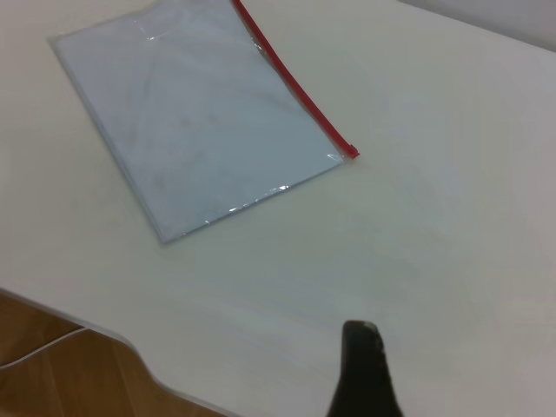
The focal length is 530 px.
Which is closer to the camera if you compare point (517, 44) and point (306, 371)? Point (306, 371).
How far apart are point (15, 223) and point (472, 56) in real space, point to point? 58.4 cm.
I want to know how far point (431, 179) is from point (99, 94). 38.7 cm.
